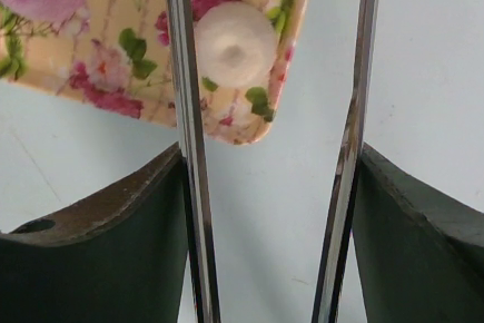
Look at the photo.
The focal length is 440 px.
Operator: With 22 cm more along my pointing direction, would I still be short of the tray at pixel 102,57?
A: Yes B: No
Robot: B
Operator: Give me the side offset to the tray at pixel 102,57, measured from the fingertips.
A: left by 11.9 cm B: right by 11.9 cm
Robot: A
